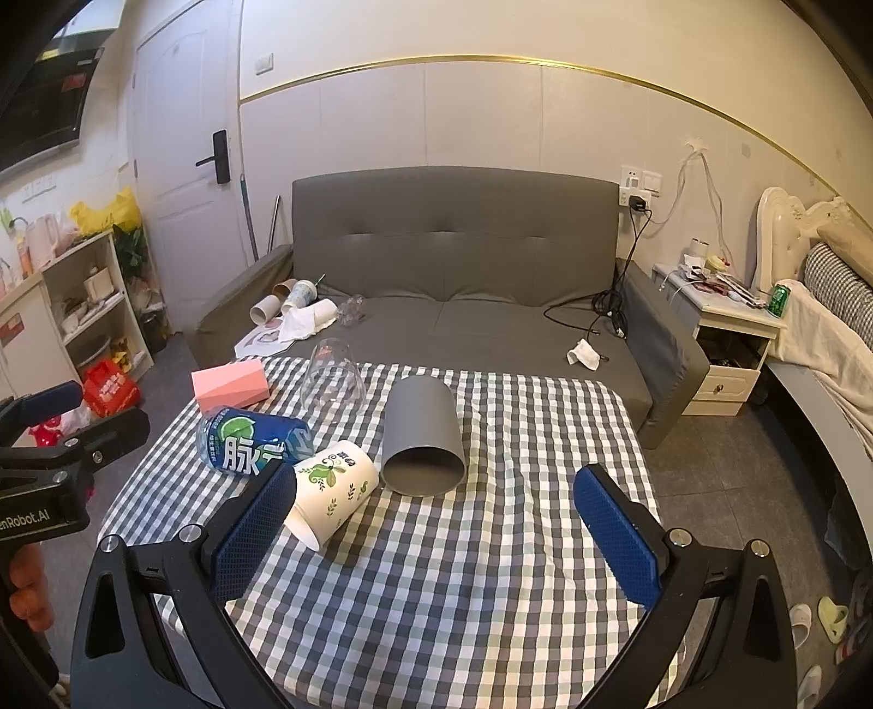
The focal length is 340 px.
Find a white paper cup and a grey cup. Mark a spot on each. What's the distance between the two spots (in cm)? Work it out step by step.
White paper cup: pixel (334, 481), depth ≈ 23.6 cm
Grey cup: pixel (435, 429), depth ≈ 26.5 cm
Gap across the image ≈ 8.4 cm
Depth gap = 26.5 - 23.6 = 2.9 cm
Straight-line distance = √(gap across the image² + depth gap²) = √(8.4² + 2.9²) = 8.9 cm
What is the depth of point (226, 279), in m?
1.39
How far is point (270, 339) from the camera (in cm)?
91.6
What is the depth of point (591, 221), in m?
0.93
